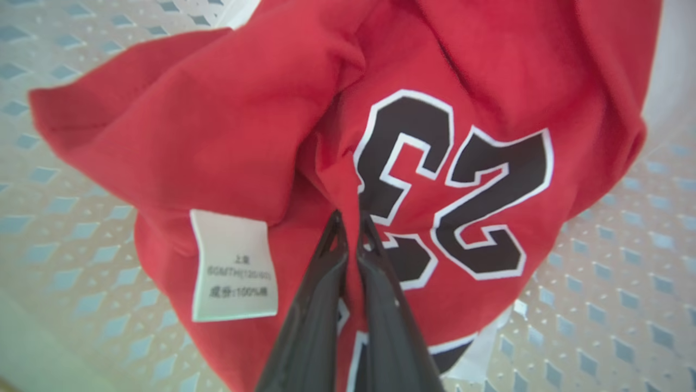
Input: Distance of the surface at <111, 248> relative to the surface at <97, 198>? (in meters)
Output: 0.024 m.
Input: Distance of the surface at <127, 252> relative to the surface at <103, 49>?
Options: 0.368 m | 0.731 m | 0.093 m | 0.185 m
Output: 0.093 m
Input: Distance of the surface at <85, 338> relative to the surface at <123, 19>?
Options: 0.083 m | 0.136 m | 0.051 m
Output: 0.136 m
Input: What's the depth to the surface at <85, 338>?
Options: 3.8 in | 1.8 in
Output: 3.8 in
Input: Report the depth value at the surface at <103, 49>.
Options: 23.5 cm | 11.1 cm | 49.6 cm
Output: 11.1 cm
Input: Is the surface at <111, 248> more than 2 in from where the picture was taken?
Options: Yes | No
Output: Yes
